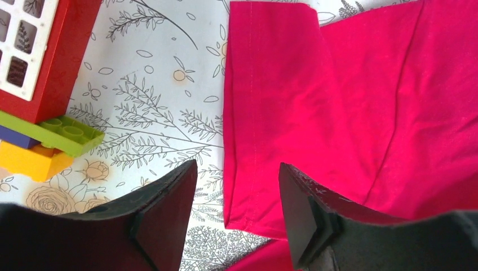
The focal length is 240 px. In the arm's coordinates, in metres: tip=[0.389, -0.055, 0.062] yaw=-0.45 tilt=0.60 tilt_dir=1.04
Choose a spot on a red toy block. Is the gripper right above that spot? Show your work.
Red toy block: pixel (76, 11)
Going straight down, the gripper lands at: (234, 146)
Gap right in the picture ~ -0.096 m
Gap up in the picture ~ 0.093 m
Picture right, in the arm's axes = (cos(yaw), sin(yaw)) = (cos(-0.45), sin(-0.45)) = (0.900, -0.435)
Picture up, in the arm's axes = (-sin(yaw), cos(yaw)) = (0.435, 0.900)
Move = gap right * picture right + gap up * picture up = -0.096 * (0.900, -0.435) + 0.093 * (0.435, 0.900) = (-0.046, 0.125) m
Goal = tip + move = (0.389, -0.055) + (-0.046, 0.125) = (0.343, 0.070) m
Distance to move = sqrt((-0.046)**2 + 0.125**2) = 0.133 m
Lined up (within 0.02 m)? 0.133 >= 0.02, so no
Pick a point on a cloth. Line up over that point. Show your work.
Cloth: pixel (350, 96)
Going straight down, the gripper lands at: (234, 146)
Gap right in the picture ~ 0.090 m
Gap up in the picture ~ 0.040 m
Picture right, in the arm's axes = (cos(yaw), sin(yaw)) = (cos(-0.45), sin(-0.45)) = (0.900, -0.435)
Picture up, in the arm's axes = (-sin(yaw), cos(yaw)) = (0.435, 0.900)
Move = gap right * picture right + gap up * picture up = 0.090 * (0.900, -0.435) + 0.040 * (0.435, 0.900) = (0.098, -0.003) m
Goal = tip + move = (0.389, -0.055) + (0.098, -0.003) = (0.487, -0.058) m
Distance to move = sqrt(0.098**2 + (-0.003)**2) = 0.098 m
Lined up before the move (within 0.02 m)? 0.098 >= 0.02, so no
